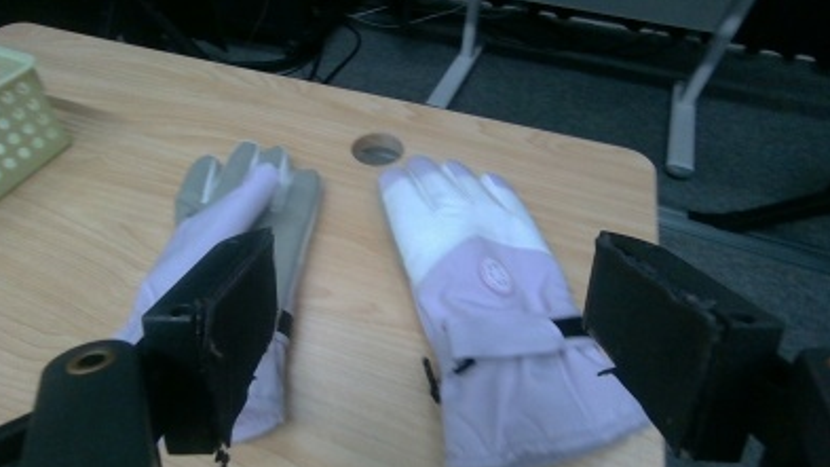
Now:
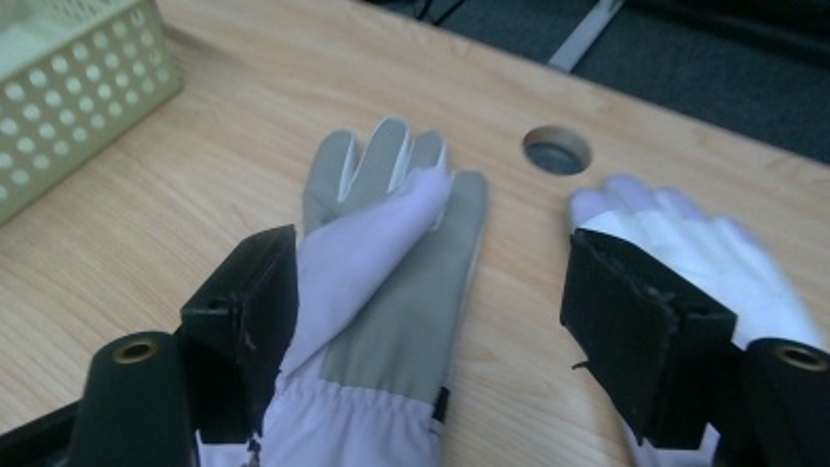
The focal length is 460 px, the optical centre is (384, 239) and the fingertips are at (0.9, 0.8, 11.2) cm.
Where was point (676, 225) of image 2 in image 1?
[450, 180]
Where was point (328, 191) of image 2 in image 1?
[193, 196]
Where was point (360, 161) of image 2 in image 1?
[220, 175]
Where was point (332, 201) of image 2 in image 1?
[197, 203]
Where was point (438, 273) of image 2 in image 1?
[280, 240]
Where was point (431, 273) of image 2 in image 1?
[275, 241]
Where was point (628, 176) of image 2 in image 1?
[423, 157]
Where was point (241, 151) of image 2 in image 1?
[125, 183]
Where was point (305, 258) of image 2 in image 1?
[174, 242]
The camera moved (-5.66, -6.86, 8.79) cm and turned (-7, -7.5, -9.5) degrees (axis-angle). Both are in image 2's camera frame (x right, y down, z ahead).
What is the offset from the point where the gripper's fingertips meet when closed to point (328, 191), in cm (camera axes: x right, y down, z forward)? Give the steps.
Same point in image 1: (193, 196)
Lens distortion: small
Corrected for the turn = (193, 196) rotated by (7, 7.5, 9.5) degrees = (271, 116)
Shift in y = 116 - 191 = -75 px
Pixels from centre = 116 - 239 = -123 px
Depth = (focal length · move down - pixels from centre · move ahead) / shift = (460 · (-6.86) - (-123) · 8.79) / (-75) = (-3155.6 - (-1081.17)) / (-75) = -2074.43 / (-75) = 27.7 cm
Right of the camera = (x - centre x) · depth / focal length = (328 - 384) · 27.7 / 460 = -3.4 cm
Down from the camera = (y - centre y) · depth / focal length = (191 - 239) · 27.7 / 460 = -2.9 cm
Offset = (right, down, depth) - fingertips = (-3.4, -2.9, 27.7) - (0.9, 0.8, 11.2) = (-4.3, -3.7, 16.5) cm
Is that point where the fingertips would close? no
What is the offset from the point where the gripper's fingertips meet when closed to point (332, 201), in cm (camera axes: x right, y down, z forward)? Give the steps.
Same point in image 1: (197, 203)
Lens distortion: small
Corrected for the turn = (197, 203) rotated by (7, 7.5, 9.5) degrees = (273, 123)
Shift in y = 123 - 201 = -78 px
Pixels from centre = 123 - 239 = -116 px
Depth = (focal length · move down - pixels from centre · move ahead) / shift = (460 · (-6.86) - (-116) · 8.79) / (-78) = (-3155.6 - (-1019.64)) / (-78) = -2135.96 / (-78) = 27.4 cm
Right of the camera = (x - centre x) · depth / focal length = (332 - 384) · 27.4 / 460 = -3.1 cm
Down from the camera = (y - centre y) · depth / focal length = (201 - 239) · 27.4 / 460 = -2.3 cm
Offset = (right, down, depth) - fingertips = (-3.1, -2.3, 27.4) - (0.9, 0.8, 11.2) = (-4.0, -3.1, 16.2) cm
Is that point where the fingertips would close? no
